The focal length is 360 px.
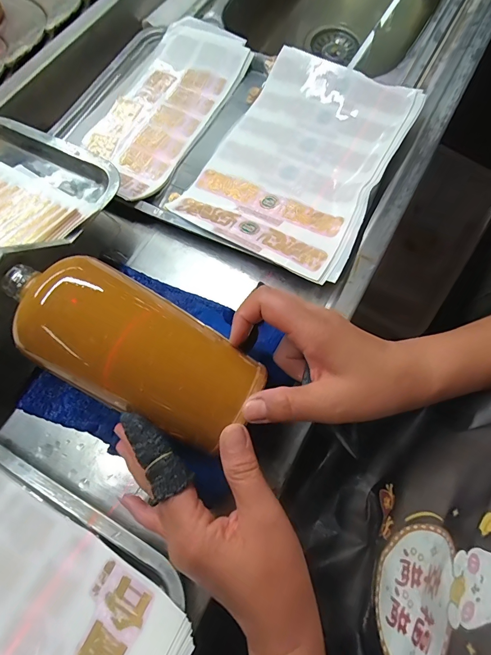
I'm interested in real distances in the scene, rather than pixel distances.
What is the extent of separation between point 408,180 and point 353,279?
155 mm

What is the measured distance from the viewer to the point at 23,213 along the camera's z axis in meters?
0.346

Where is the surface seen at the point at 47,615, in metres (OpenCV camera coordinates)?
(-0.149, 0.218, 0.269)

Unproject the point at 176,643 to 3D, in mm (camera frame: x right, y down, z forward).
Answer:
(-47, 216, 244)

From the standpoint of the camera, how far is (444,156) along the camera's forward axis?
0.969m

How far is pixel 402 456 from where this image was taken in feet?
0.951

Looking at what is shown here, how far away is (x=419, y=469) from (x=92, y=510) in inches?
10.11

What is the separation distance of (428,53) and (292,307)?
487 mm

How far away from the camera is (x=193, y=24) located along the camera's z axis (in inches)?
19.48

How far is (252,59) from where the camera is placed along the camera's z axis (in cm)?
47.9

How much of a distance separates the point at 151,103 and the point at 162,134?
5.6 centimetres

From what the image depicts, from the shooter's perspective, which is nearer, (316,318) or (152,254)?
(316,318)

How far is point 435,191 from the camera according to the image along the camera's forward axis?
1064 millimetres

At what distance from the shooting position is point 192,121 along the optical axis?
452mm

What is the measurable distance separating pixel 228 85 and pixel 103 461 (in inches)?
18.99

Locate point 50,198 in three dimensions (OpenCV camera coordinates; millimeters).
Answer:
(-193, -127, 353)

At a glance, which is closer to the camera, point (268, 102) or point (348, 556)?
point (348, 556)

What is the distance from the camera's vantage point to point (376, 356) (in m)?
0.234

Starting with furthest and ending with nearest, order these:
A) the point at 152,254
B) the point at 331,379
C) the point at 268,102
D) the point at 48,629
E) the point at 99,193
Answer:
the point at 268,102, the point at 152,254, the point at 99,193, the point at 48,629, the point at 331,379

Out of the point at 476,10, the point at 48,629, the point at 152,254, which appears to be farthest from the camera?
the point at 476,10

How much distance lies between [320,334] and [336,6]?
0.888 m

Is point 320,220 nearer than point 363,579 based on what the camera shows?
No

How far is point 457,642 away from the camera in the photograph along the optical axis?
0.177 meters
